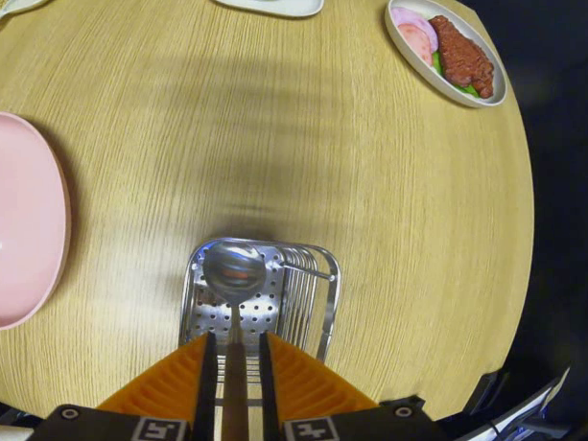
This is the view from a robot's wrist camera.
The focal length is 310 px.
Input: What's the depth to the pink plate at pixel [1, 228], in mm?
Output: 181 mm.
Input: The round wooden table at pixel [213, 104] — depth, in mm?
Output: 249 mm.
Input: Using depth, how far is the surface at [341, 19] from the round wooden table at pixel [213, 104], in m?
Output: 0.208 m.
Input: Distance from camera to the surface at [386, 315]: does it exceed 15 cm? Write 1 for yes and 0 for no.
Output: 1
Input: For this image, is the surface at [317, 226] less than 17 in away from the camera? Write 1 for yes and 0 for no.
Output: 1
